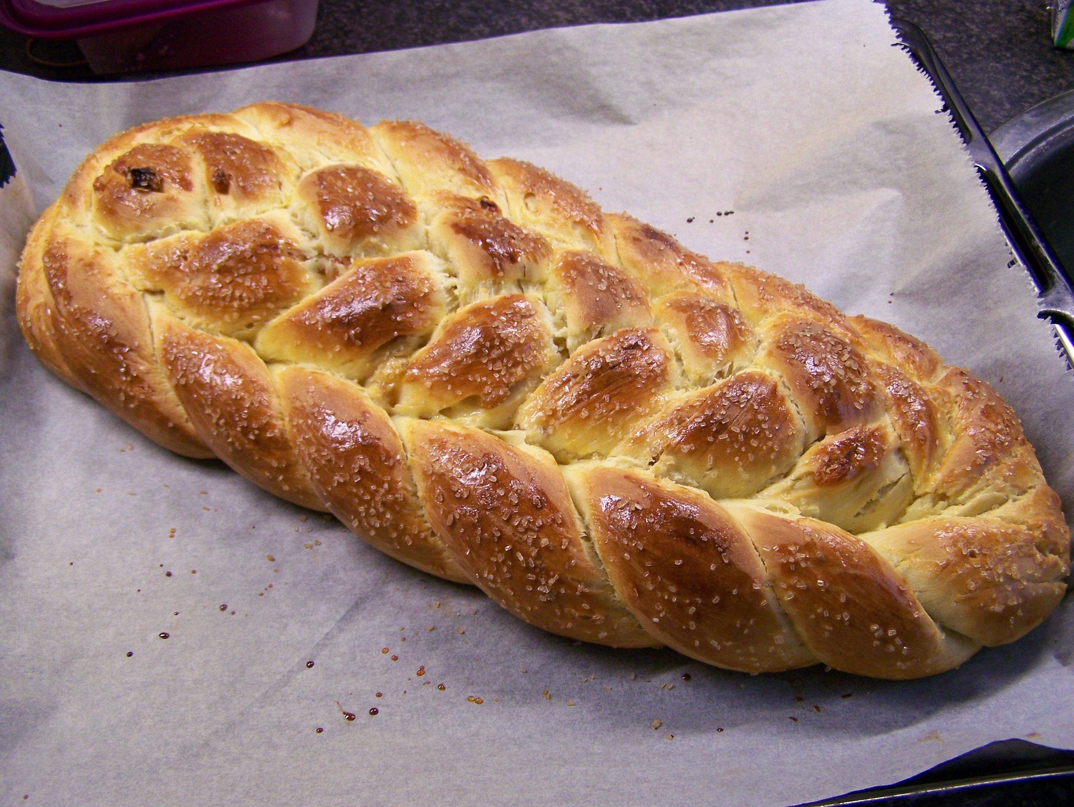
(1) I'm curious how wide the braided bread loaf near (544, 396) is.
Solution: 13.1 cm
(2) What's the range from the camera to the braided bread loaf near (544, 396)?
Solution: 33.5 cm
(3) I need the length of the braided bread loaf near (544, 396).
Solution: 36.0 cm
